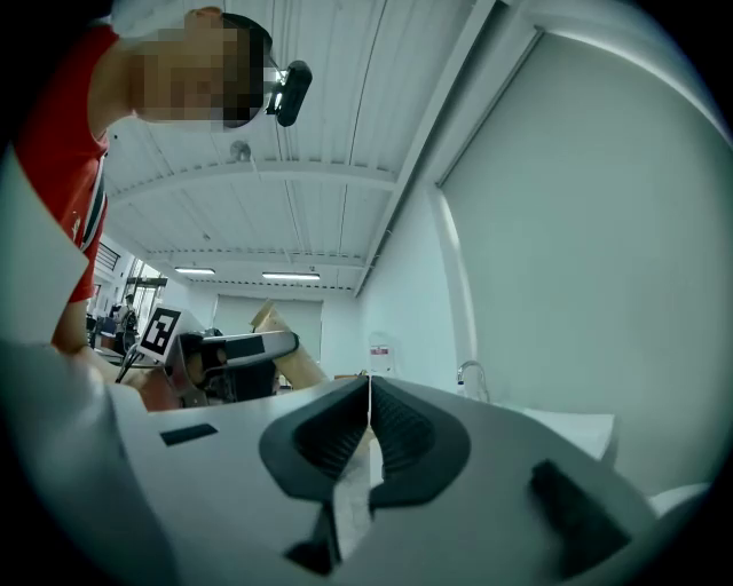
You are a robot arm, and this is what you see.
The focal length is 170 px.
Q1. what depth is pixel x=275, y=270 at
Measure in inches.
A1. 142.2 inches

Q2. Along the viewing direction, how far away is pixel x=400, y=220 (inches)?
A2. 81.0 inches

Q3. How far does the camera sit from pixel x=490, y=307 (inches)?
A3. 35.2 inches

Q4. which one is more distant pixel x=477, y=252 or pixel x=513, y=332
A4. pixel x=477, y=252

